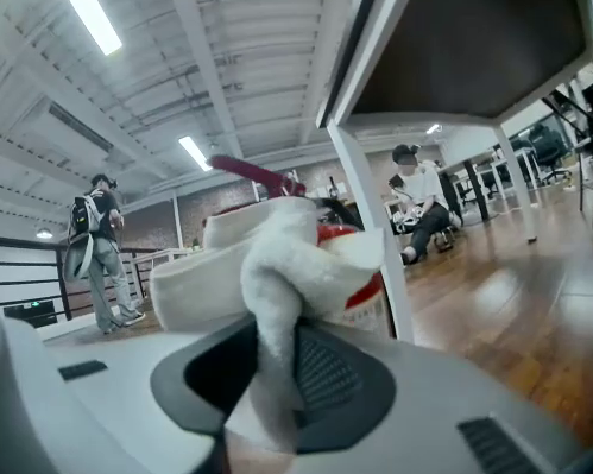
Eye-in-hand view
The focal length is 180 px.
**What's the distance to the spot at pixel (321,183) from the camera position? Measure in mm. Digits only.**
4329

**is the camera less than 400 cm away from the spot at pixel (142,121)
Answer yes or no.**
yes

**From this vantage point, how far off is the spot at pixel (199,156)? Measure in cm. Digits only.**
264.4

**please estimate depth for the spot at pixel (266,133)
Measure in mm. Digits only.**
3480

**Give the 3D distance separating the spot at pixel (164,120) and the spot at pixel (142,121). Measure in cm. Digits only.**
37.8

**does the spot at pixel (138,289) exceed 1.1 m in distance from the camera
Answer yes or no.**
yes

